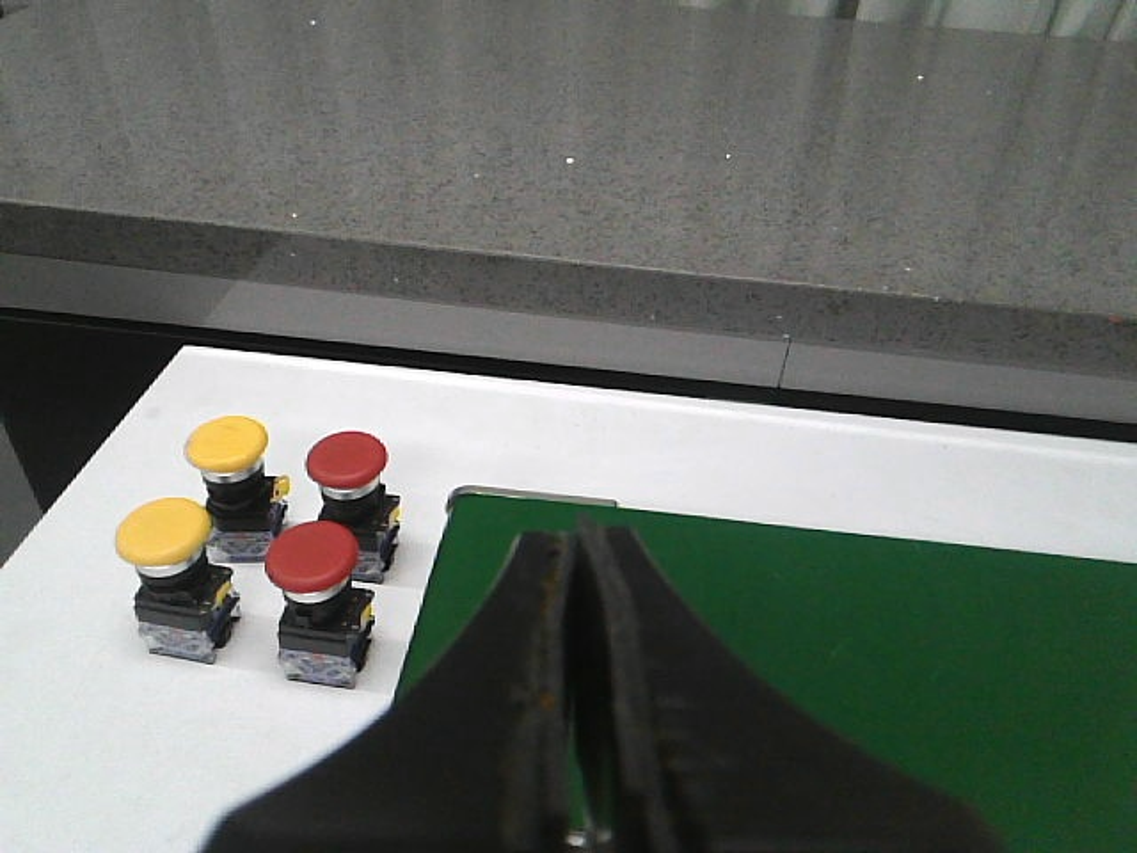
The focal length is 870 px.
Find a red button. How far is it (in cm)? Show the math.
Pixel: (313, 555)
Edge pixels: (267, 557), (356, 557)
Size in the image = 356 − 267 = 89 px
True size ≈ 3.7 cm
Depth = focal length × true size ÷ size in the image = 870 × 3.7 ÷ 89 = 36.2 cm
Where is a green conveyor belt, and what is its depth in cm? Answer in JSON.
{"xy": [977, 667], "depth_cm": 34.4}
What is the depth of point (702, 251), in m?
0.551
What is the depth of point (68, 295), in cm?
61.4
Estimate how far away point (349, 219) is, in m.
0.564
